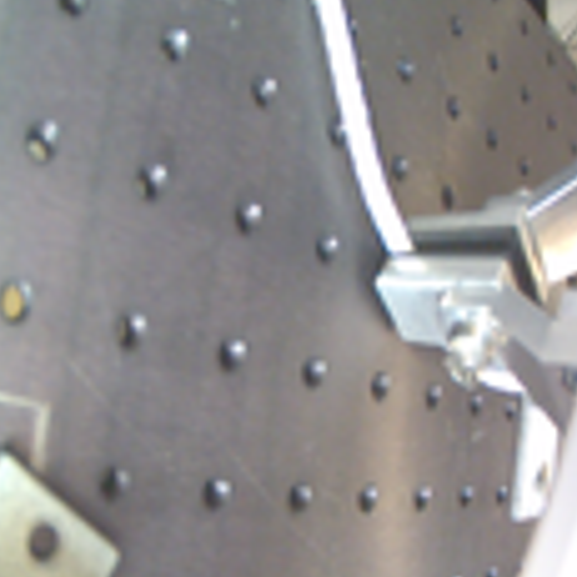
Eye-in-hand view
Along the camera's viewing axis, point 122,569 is 0.104 m out.
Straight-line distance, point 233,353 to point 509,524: 0.135 m.
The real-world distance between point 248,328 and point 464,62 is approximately 0.113 m.
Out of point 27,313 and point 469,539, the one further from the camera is point 469,539.
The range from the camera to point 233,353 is 0.123 m.
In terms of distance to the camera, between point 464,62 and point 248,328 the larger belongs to point 464,62.
